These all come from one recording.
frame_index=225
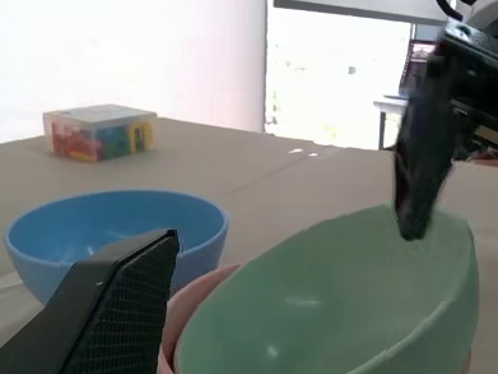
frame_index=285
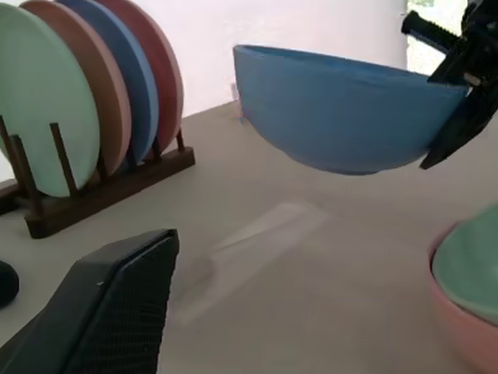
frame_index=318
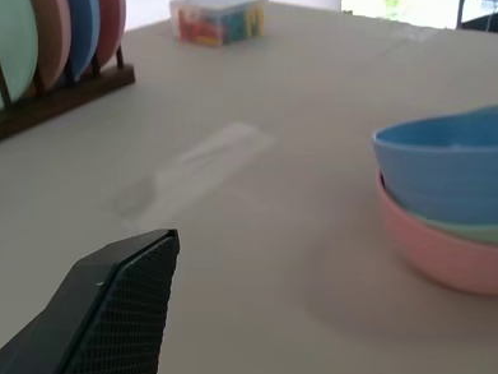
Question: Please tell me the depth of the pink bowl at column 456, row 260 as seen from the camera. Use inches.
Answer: approx. 10.1 inches

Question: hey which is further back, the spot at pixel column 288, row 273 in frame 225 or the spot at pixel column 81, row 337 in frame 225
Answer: the spot at pixel column 288, row 273 in frame 225

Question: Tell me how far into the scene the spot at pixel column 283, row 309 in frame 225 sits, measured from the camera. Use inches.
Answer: approx. 10.2 inches

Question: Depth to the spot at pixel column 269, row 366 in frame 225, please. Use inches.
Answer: approx. 9.7 inches

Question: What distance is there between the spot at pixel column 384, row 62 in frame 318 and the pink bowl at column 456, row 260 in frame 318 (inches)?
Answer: approx. 18.0 inches

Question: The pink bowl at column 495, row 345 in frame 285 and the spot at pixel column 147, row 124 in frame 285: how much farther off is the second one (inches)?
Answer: approx. 12.5 inches

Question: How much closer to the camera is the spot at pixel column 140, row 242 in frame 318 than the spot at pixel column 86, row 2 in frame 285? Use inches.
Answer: 16.8 inches

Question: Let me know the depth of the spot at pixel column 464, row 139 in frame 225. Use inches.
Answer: approx. 7.7 inches

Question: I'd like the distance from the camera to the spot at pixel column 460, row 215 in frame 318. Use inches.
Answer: approx. 9.6 inches

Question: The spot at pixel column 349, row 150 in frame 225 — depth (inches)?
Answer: approx. 29.9 inches

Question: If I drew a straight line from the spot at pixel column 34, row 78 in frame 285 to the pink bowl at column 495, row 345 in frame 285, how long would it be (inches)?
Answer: approx. 18.2 inches

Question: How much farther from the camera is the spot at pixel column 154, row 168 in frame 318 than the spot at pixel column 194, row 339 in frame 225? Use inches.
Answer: 8.3 inches

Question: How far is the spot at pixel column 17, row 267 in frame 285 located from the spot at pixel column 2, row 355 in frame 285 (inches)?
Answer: approx. 16.2 inches

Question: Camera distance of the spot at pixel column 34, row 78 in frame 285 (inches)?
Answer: approx. 19.9 inches

